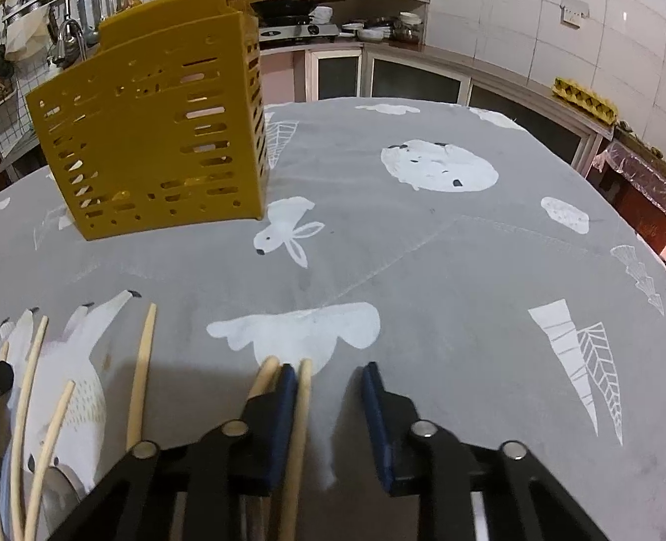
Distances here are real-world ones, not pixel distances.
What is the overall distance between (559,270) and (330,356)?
16.7 centimetres

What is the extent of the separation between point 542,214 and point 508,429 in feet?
0.620

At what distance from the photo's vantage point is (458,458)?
0.194 feet

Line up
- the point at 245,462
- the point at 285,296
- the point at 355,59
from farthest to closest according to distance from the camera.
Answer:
1. the point at 355,59
2. the point at 285,296
3. the point at 245,462

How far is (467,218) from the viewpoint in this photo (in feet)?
0.651

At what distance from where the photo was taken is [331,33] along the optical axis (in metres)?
1.066

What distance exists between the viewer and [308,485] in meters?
0.091

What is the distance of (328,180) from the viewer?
0.726 ft

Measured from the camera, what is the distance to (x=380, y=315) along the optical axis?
0.472ft

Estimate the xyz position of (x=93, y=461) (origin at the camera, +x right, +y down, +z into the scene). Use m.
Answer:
(-0.107, 0.083, 0.083)

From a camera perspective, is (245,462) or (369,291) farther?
(369,291)

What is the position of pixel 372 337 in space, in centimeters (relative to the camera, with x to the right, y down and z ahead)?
(1.8, 3.0, 13.6)

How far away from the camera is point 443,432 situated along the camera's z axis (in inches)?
2.79

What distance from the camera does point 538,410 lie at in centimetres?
10.7

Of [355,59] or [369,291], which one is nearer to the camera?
[369,291]

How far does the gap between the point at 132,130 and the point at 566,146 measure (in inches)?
45.73

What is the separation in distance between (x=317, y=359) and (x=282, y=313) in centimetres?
2.9

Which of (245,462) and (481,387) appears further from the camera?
(481,387)

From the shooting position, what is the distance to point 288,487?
91 mm

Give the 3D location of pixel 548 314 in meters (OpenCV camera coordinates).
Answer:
(0.125, 0.023, 0.144)

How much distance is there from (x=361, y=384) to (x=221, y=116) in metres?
0.151

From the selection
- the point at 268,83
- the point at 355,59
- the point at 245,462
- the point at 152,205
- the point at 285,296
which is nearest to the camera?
the point at 245,462

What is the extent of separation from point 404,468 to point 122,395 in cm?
12.4
